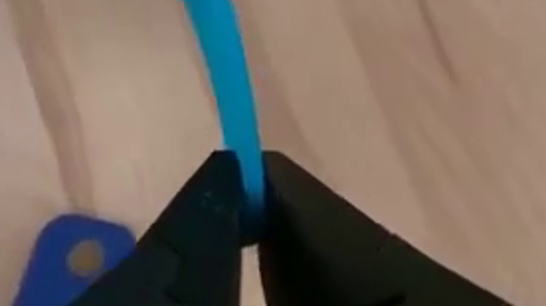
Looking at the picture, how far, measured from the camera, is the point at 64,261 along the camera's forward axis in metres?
0.179

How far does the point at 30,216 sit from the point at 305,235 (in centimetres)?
12.8

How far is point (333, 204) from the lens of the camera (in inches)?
3.40

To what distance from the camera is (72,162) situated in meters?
0.184

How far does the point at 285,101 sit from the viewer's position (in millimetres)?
195

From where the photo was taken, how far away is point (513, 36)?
208 mm

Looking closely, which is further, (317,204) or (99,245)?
(99,245)

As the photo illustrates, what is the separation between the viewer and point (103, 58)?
18.7cm

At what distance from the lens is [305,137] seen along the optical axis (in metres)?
0.196

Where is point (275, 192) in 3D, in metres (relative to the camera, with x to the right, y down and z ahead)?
(0.000, 0.005, 0.090)

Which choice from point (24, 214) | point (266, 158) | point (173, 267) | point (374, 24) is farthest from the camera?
point (374, 24)

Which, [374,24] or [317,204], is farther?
[374,24]

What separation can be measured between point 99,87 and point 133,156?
0.91 inches

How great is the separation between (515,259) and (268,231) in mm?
133

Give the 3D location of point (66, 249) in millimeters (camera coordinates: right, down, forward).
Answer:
(-59, 28, 180)

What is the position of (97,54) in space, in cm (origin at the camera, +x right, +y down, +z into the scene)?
(-5.3, -3.0, 18.7)

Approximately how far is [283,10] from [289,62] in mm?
16

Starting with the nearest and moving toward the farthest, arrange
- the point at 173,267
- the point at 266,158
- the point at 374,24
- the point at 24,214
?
the point at 173,267 < the point at 266,158 < the point at 24,214 < the point at 374,24

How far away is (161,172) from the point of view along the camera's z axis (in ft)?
0.617

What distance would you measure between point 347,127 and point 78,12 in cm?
8.9

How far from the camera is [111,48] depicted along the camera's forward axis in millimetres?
187

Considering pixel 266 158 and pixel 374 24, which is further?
pixel 374 24

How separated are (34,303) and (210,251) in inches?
4.92
